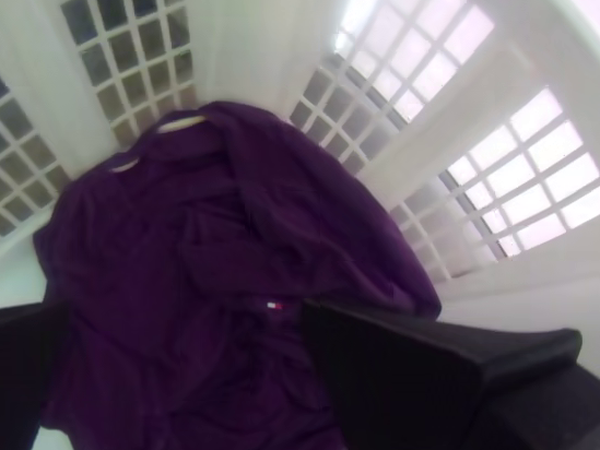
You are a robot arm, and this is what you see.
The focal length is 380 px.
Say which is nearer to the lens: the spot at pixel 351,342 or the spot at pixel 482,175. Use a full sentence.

Of the spot at pixel 351,342 and the spot at pixel 482,175, the one in front from the camera's view is the spot at pixel 351,342.

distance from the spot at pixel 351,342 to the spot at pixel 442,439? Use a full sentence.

distance from the spot at pixel 351,342 to the spot at pixel 442,439 is roughly 3 cm

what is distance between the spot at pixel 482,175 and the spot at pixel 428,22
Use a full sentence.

Measured in 3D, the distance from the spot at pixel 482,175 to the spot at pixel 428,22 is 10 cm.

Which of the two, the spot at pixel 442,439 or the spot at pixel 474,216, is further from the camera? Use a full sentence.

Between the spot at pixel 474,216 and the spot at pixel 442,439, the one that lies farther from the camera is the spot at pixel 474,216.

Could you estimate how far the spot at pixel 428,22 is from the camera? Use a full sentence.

The z-distance from the camera to the spot at pixel 428,22 is 19 cm.

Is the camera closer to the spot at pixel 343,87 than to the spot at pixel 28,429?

Nope.

